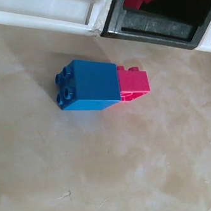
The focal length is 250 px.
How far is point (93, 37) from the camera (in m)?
0.243
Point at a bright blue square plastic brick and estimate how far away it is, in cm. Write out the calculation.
Pixel: (87, 86)
Opposite edges: (57, 85), (118, 85)
Apparent size = 118 - 57 = 61 px
Actual size: about 4.9 cm
Depth = focal length * actual size / apparent size = 250 * 4.9 / 61 = 20.1 cm
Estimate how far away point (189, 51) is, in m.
0.314
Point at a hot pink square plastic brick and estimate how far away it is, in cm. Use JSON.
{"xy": [132, 83], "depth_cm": 20.7}
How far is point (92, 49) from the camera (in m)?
0.238
